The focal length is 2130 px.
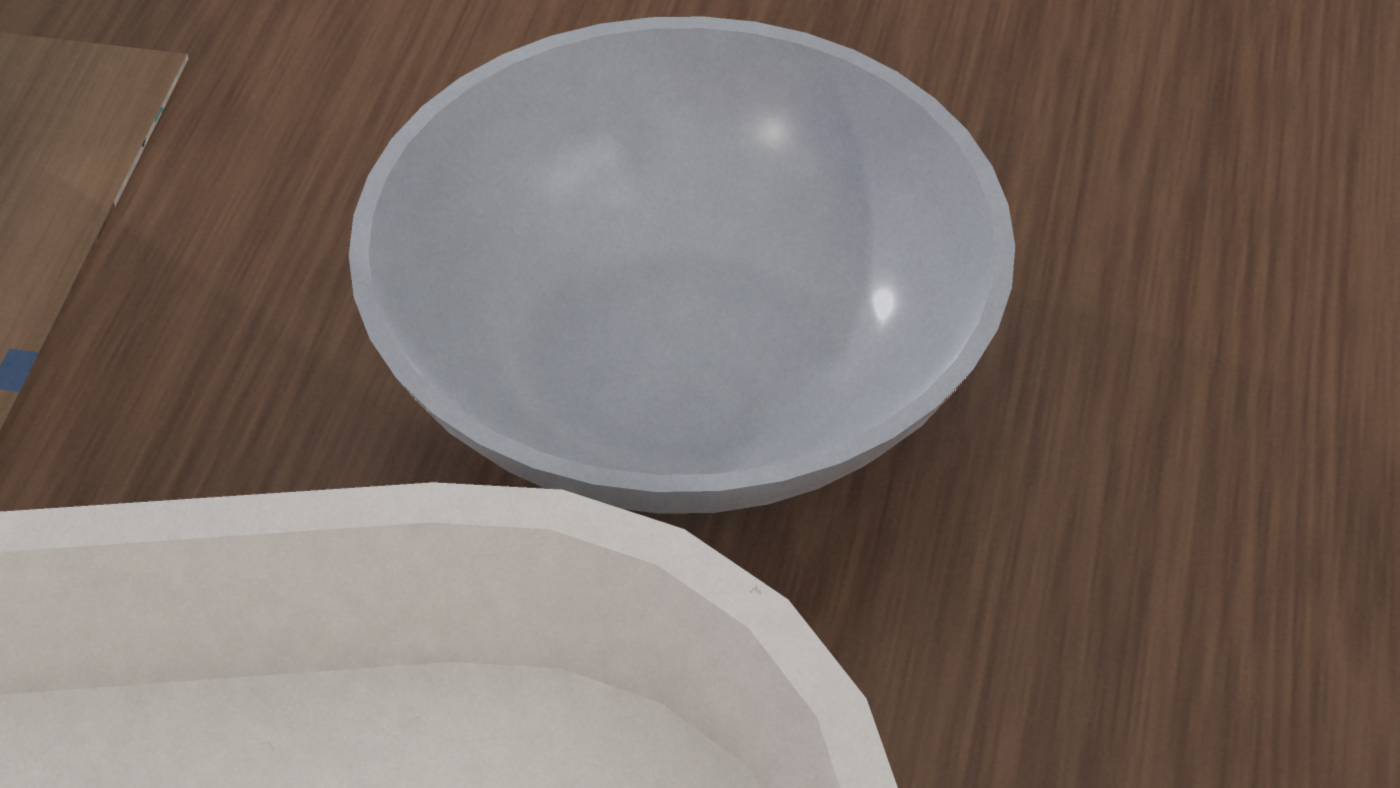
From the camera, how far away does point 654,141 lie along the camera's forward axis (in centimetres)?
36.4

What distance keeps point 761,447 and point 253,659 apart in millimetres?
85

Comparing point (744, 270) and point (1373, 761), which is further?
point (744, 270)

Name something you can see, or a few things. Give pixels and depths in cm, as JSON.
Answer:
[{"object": "bowl", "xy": [682, 261], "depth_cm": 35.9}]

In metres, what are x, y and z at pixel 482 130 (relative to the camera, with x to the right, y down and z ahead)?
(-0.036, -0.044, 0.352)

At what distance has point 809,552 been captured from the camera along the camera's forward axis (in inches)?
12.79

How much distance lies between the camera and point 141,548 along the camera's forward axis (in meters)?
0.280

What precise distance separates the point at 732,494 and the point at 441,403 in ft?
0.144

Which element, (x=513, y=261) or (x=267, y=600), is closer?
(x=267, y=600)

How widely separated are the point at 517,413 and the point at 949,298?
0.070m

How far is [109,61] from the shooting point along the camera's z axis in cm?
39.7

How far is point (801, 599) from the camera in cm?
31.9

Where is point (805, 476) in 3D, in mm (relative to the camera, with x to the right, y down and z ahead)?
(15, 12, 297)

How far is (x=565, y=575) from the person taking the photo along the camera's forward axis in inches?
11.32

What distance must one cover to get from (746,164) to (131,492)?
11.6 cm

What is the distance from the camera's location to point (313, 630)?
0.298 m

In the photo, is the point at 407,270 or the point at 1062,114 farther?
the point at 1062,114

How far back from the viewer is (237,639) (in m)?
0.298
